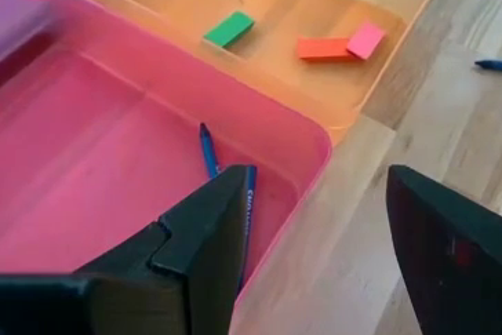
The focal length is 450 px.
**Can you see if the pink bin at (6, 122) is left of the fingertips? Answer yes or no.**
yes

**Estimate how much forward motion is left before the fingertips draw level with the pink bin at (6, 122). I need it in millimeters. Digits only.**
199

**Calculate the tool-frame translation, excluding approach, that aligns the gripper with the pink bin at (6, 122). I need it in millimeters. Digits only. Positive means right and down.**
(-210, 61)

